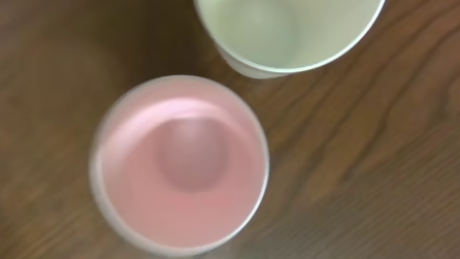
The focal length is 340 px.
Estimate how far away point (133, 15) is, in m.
0.22
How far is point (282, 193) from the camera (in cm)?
22.6
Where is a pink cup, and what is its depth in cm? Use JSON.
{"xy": [179, 158], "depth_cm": 22.8}
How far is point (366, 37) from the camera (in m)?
0.21
